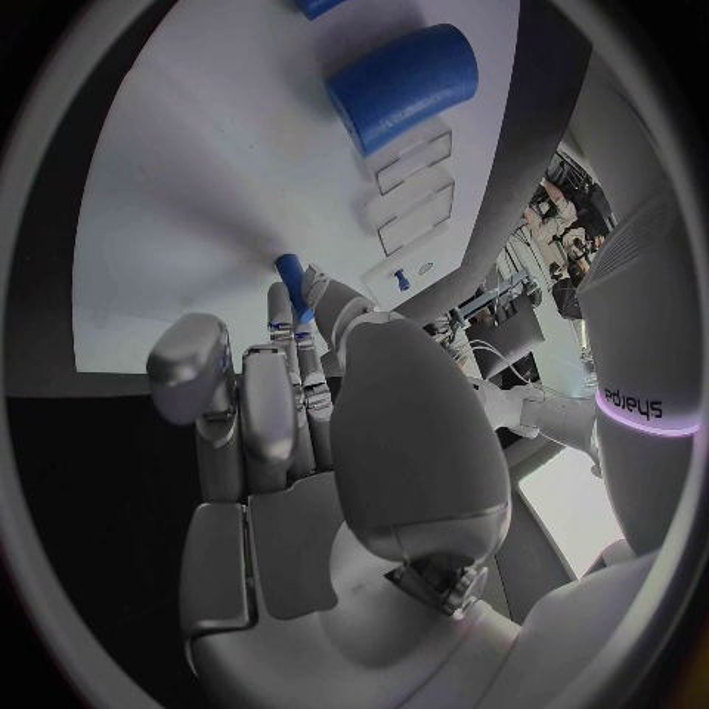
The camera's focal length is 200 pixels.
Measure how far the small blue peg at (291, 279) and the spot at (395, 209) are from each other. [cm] 8.3 cm.
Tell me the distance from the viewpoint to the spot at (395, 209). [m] 0.125 m.
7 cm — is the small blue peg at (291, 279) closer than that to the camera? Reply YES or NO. NO.
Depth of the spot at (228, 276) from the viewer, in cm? 12.0 cm.
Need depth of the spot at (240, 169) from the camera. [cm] 7.3 cm.
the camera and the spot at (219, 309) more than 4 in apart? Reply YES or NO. YES.
